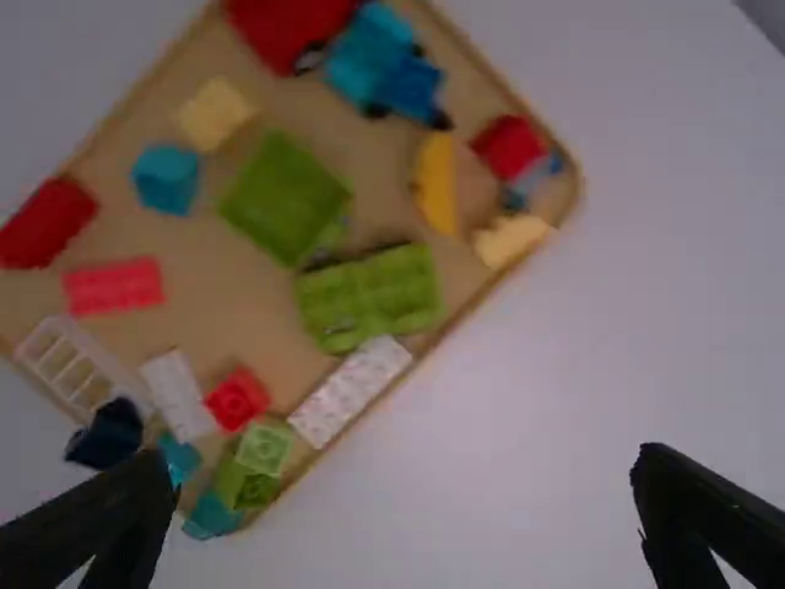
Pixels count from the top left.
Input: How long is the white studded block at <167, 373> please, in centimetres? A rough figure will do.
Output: Approximately 6 cm
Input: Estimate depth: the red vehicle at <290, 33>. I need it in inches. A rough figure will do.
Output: Approximately 12 in
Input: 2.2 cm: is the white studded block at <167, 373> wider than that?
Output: Yep
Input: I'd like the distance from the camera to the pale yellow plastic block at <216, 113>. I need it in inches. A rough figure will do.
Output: Approximately 12 in
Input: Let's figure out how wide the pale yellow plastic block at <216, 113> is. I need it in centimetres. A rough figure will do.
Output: Approximately 4 cm
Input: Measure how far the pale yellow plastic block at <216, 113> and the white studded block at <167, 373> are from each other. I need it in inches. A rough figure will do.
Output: Approximately 7 in
